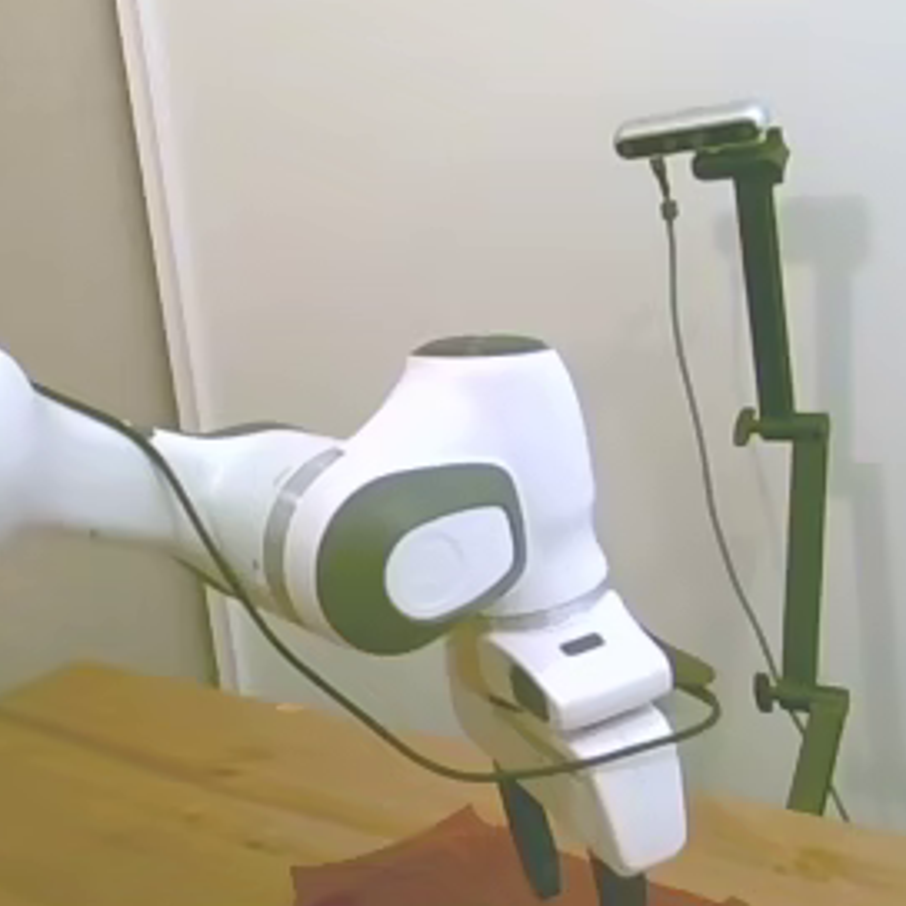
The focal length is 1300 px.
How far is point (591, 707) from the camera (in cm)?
60.5
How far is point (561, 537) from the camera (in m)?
0.632
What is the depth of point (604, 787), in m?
0.607
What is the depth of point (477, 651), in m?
0.659
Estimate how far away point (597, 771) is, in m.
0.606
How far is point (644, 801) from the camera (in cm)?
61.1
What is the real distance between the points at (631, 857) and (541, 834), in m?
0.156
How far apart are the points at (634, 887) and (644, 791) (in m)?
0.090
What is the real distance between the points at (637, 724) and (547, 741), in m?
0.070
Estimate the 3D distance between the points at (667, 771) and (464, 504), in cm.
16.5
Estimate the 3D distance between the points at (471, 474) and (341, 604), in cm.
8.4
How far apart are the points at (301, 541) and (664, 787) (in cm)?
20.9
